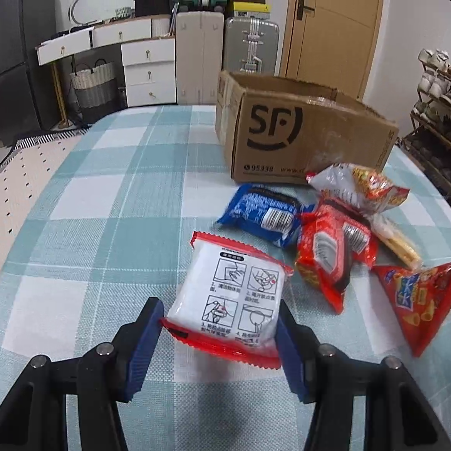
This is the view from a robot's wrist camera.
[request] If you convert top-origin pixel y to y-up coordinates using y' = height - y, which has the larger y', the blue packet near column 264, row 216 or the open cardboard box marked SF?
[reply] the open cardboard box marked SF
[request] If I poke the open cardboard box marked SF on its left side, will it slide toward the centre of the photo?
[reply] no
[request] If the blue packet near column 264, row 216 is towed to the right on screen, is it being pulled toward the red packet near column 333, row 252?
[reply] yes
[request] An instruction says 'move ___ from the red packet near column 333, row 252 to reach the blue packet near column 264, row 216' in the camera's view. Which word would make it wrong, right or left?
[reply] right
